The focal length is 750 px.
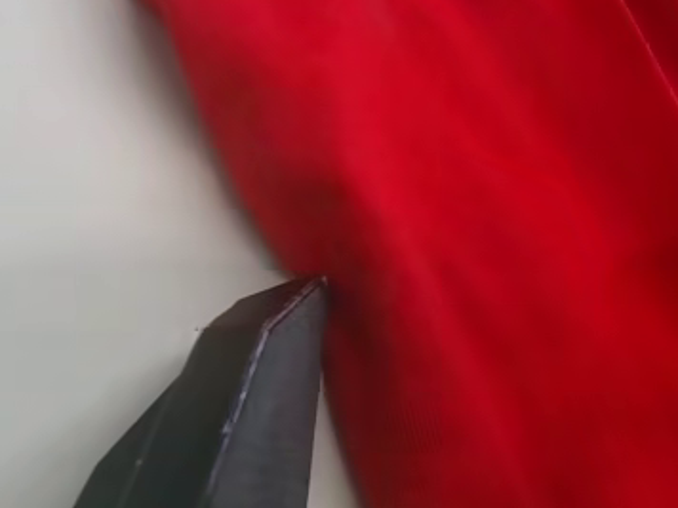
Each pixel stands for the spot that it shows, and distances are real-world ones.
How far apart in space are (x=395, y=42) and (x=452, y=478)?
2.95 inches

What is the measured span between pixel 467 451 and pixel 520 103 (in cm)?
7.5

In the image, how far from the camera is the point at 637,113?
146 millimetres

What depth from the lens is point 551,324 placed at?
0.366 ft

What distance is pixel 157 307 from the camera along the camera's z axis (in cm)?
10.2

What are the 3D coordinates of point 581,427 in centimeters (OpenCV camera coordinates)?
(3.4, 2.5, 10.4)

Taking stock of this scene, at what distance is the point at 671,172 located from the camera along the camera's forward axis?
0.142 metres

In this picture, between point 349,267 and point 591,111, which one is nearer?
point 349,267

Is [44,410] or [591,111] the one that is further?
[591,111]

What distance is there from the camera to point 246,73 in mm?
107

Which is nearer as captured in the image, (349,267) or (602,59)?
(349,267)

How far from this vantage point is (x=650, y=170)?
14.3 centimetres

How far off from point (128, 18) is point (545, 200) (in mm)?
74

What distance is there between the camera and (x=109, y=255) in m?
0.102

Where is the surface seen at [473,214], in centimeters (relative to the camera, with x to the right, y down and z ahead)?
(2.1, -0.6, 11.6)

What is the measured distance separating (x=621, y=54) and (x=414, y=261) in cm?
8.1

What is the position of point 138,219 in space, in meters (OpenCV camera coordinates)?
(-0.027, -0.005, 0.106)

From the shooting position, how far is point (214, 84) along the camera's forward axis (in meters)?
0.108

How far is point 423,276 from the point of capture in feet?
0.330
